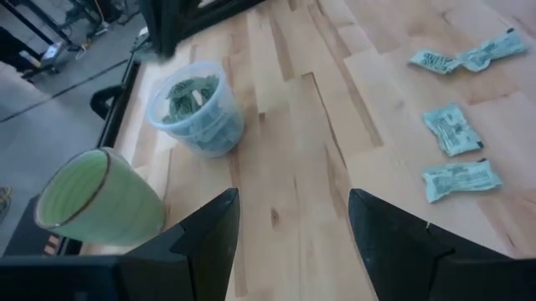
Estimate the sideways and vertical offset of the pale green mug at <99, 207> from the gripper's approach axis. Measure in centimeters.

Left 16.6 cm, then down 7.4 cm.

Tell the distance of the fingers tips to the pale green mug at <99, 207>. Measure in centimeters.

21.6 cm.

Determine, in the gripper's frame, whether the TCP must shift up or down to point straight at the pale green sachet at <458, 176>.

Down.

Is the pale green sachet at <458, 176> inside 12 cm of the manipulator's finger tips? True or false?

False.

